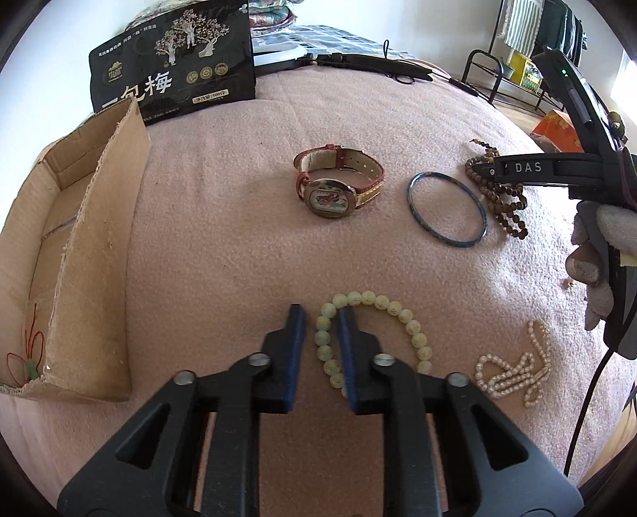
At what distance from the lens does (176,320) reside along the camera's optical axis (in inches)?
4.49

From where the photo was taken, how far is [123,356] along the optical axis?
3.66 inches

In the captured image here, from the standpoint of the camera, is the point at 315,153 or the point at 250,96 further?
the point at 250,96

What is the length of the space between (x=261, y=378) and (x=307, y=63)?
46.4 cm

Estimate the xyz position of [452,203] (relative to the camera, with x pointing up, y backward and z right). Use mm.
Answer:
(36, -166, 102)

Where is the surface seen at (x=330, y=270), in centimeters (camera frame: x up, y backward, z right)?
(-1.1, -13.5, 0.6)

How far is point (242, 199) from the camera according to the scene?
0.530ft

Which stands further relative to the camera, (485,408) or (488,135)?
(488,135)

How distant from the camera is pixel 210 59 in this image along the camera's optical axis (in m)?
0.207

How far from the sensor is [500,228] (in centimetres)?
15.9

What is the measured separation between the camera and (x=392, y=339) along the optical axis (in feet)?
0.377

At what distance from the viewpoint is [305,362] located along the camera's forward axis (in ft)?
0.354

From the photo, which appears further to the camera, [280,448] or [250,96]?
[250,96]

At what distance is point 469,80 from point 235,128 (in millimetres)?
2300

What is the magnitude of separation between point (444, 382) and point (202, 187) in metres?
0.189

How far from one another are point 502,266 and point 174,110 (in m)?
0.385

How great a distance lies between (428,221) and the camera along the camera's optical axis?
156 mm

